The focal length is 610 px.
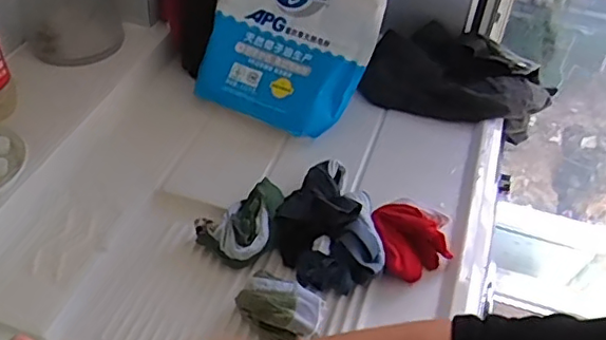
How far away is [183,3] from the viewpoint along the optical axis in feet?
3.277

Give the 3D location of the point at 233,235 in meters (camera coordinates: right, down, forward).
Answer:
(-0.086, 0.082, 0.755)

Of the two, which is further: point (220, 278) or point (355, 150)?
point (355, 150)

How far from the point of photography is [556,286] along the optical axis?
1.911 metres

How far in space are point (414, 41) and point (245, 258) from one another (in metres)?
0.560

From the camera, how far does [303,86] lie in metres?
0.940

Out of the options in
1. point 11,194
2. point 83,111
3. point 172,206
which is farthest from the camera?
point 83,111

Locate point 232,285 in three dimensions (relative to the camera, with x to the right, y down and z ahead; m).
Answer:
(-0.088, 0.144, 0.762)

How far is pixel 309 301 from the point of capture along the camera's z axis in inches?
26.29

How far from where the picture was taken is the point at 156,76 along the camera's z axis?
1.055 m

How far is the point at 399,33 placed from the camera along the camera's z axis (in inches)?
43.72

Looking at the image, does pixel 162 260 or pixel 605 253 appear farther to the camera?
pixel 605 253

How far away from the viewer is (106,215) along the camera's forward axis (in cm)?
80.5

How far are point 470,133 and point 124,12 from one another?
621 mm

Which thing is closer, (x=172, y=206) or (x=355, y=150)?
(x=172, y=206)

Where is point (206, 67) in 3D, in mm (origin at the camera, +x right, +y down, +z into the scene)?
(-155, -165, 978)

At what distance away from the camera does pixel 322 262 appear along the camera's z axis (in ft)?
2.413

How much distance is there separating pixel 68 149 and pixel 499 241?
143.7 centimetres

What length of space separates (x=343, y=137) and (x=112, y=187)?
412 mm

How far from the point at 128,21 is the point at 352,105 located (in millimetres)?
412

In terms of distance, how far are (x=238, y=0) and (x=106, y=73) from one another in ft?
0.858

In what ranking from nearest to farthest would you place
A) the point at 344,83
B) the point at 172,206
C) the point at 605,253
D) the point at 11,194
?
1. the point at 11,194
2. the point at 172,206
3. the point at 344,83
4. the point at 605,253

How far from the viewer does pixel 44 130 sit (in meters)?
1.018
